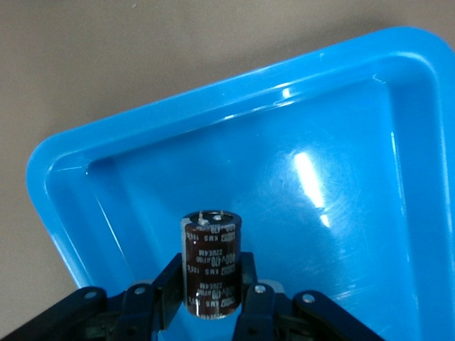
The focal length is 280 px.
### What's the electrolytic capacitor's width? Measure in centimetres. Number only.
2.7

### Work out how long the electrolytic capacitor is. Measure in centimetres. Number only.
5.2

### depth from camera for the electrolytic capacitor
Measure in centimetres. Number only.
12.8

